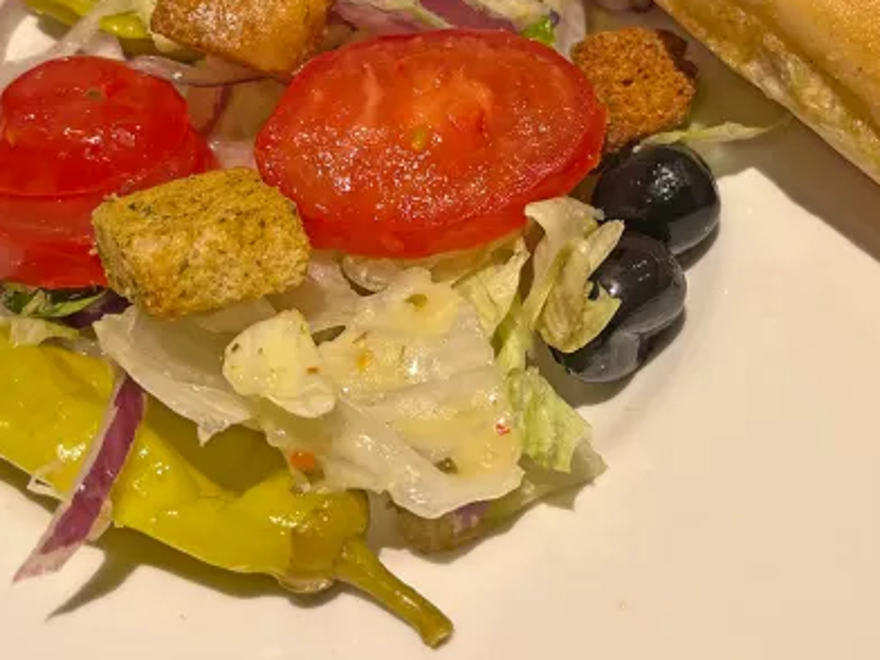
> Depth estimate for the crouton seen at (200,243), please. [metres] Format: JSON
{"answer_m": 0.252}
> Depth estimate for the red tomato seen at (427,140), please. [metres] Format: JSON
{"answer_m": 0.273}
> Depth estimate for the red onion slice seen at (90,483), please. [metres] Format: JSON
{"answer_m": 0.248}
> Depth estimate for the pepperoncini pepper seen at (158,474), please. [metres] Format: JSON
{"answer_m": 0.253}
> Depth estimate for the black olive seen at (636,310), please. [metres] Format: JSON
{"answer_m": 0.263}
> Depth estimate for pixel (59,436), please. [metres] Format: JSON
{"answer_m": 0.254}
